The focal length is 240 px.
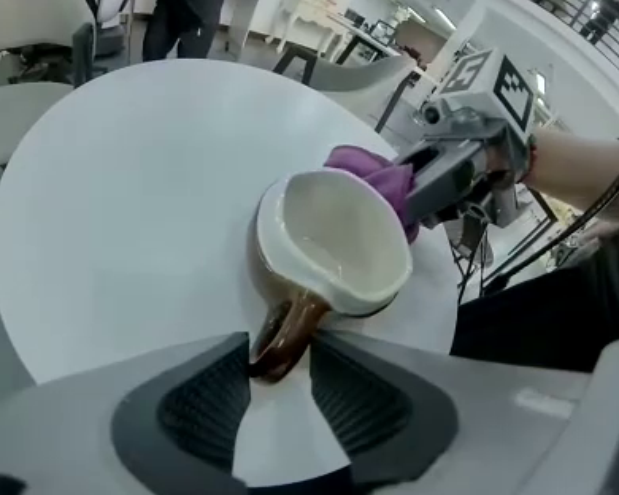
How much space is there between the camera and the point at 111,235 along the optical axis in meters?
0.181

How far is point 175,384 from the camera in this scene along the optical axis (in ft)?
0.199

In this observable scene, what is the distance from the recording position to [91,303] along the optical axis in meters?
0.145

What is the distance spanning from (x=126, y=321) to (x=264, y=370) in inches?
5.26

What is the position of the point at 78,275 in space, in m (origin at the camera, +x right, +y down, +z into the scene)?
(-0.193, 0.030, 0.148)

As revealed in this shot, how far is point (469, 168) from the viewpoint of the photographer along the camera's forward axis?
0.177 metres

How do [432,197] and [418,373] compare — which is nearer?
[418,373]

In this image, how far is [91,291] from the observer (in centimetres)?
15.0

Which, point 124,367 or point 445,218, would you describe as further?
point 445,218

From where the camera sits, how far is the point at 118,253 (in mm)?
177

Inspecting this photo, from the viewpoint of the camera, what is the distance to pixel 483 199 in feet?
0.693

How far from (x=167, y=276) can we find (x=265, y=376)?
14.2 cm

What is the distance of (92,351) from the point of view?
0.132 metres

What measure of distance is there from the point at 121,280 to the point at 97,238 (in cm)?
5.0

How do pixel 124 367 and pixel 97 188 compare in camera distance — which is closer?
pixel 124 367

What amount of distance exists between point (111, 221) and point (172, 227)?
62 mm

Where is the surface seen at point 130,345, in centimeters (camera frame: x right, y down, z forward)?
(-13.6, 8.1, 15.1)

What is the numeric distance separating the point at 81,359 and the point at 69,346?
0.047ft

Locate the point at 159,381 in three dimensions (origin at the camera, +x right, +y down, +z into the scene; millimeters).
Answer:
(-44, 43, 60)

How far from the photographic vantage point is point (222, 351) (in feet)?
0.310

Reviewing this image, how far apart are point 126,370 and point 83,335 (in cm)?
13.5
